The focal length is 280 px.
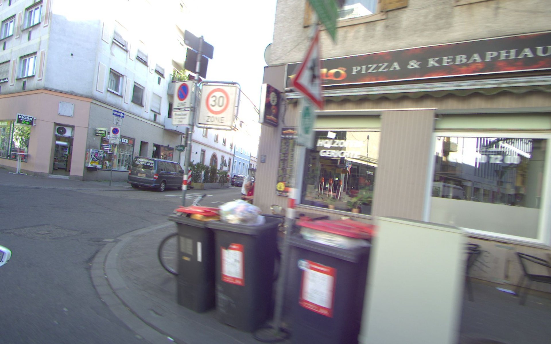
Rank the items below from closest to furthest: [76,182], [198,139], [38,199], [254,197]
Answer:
[254,197], [38,199], [76,182], [198,139]

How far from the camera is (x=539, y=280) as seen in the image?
4331mm

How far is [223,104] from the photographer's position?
19.1 feet

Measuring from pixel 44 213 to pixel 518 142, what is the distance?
10822 mm

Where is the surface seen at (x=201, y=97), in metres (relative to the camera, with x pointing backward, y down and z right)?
(-5.93, -1.67, -1.57)

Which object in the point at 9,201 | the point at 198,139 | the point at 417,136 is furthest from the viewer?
the point at 198,139

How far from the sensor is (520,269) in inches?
188

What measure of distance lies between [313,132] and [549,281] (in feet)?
14.4

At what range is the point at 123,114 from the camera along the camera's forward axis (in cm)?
1861

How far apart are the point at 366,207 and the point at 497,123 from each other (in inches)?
114

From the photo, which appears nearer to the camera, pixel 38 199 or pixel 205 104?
pixel 205 104

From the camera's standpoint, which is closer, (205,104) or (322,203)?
(205,104)

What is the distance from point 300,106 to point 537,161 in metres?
5.36

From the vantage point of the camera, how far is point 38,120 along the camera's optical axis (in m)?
15.1

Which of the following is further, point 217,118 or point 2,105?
point 2,105

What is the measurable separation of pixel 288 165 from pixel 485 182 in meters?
7.02

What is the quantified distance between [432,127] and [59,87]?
59.5ft

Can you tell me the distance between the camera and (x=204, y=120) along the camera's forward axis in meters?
5.89

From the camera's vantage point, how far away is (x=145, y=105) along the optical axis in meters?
20.9

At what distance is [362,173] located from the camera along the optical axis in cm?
1623

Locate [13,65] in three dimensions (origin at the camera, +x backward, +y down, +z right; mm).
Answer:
(-17471, -6763, -16260)

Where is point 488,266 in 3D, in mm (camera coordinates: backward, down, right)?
(-4987, 1478, 3722)

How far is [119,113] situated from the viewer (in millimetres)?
18165
